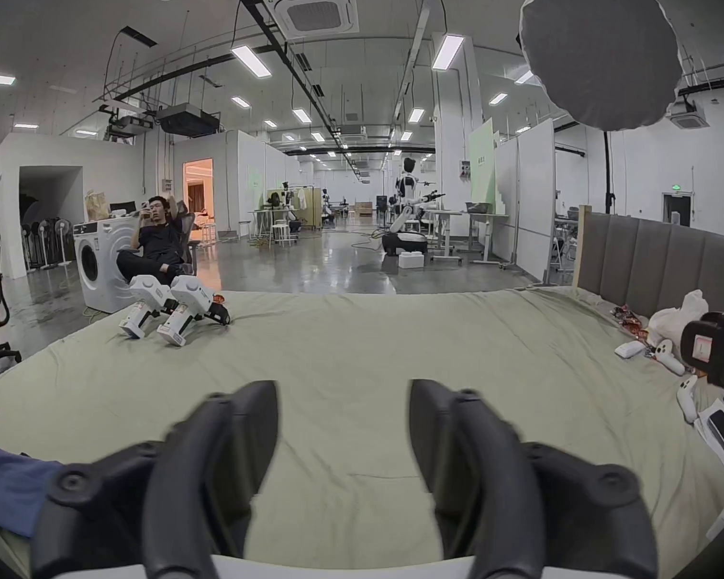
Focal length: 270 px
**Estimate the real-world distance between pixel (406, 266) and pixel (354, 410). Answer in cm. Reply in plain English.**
Just about 313 centimeters.

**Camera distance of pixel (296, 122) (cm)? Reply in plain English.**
Depth: 649 centimeters.

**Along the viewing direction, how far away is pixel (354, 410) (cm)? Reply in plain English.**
Maybe 45 centimeters.

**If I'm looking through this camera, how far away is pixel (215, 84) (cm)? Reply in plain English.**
About 474 centimeters.

